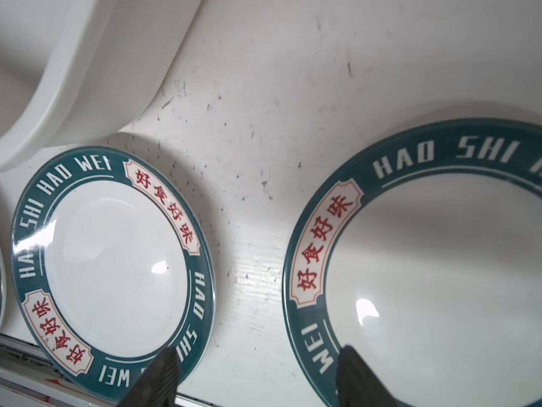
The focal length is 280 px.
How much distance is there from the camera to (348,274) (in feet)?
0.579

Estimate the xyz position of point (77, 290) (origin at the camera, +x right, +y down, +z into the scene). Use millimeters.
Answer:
(-157, 66, 221)

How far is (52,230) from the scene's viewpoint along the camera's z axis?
0.213m

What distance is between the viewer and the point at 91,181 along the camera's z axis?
0.642 ft

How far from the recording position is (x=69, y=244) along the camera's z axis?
0.215 meters

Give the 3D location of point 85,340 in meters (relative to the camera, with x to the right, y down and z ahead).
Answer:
(-0.151, 0.104, 0.222)

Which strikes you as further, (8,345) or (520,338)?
(8,345)

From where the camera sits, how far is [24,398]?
0.260 meters

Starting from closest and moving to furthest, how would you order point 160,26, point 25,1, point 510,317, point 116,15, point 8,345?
point 116,15, point 160,26, point 510,317, point 25,1, point 8,345

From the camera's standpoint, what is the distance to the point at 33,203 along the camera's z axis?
0.205m

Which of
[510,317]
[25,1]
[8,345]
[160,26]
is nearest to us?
[160,26]

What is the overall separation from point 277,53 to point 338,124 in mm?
53

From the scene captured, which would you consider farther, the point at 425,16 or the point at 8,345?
the point at 8,345

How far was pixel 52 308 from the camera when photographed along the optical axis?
22.2 cm

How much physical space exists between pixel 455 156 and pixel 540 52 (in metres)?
0.060

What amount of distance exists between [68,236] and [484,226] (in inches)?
11.08

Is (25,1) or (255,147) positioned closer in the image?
(255,147)

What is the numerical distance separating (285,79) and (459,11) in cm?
9.3

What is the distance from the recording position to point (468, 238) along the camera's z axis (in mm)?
160

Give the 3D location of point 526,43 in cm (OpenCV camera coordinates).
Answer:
(12.5, -7.4, 14.3)

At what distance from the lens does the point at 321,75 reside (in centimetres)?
16.4

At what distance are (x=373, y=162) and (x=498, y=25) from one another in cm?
8.7

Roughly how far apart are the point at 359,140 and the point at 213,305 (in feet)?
0.427
